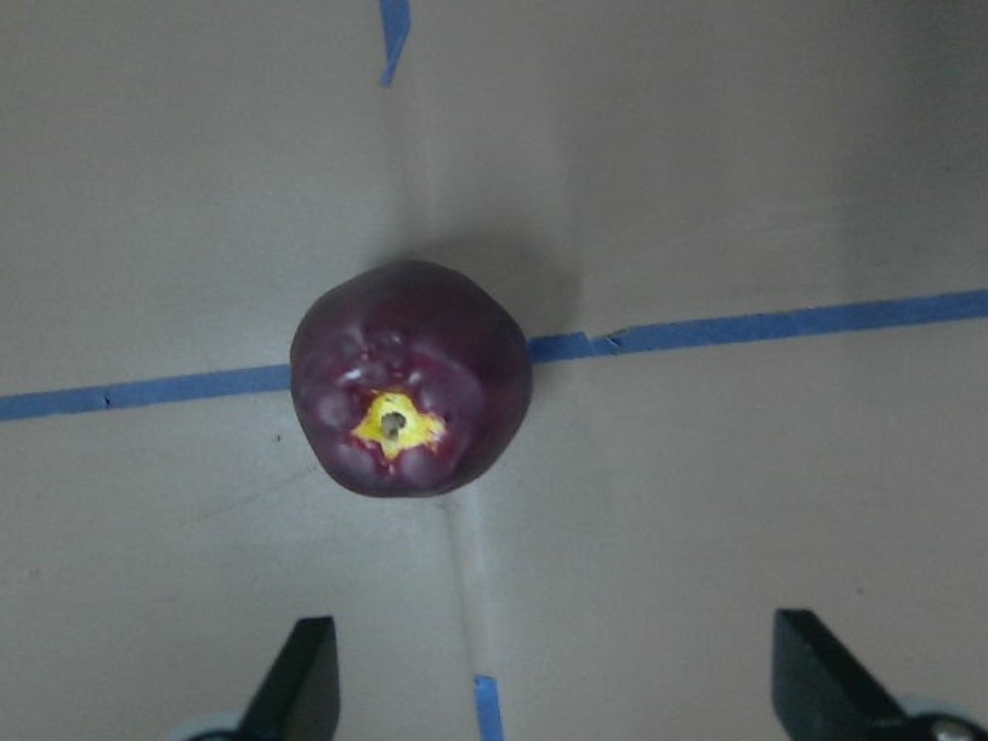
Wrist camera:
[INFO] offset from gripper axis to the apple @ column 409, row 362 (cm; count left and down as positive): [3.6, -5.6]
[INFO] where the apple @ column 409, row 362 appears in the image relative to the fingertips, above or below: above
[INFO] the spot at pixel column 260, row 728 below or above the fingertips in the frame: below
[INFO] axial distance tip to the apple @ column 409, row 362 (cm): 4.0
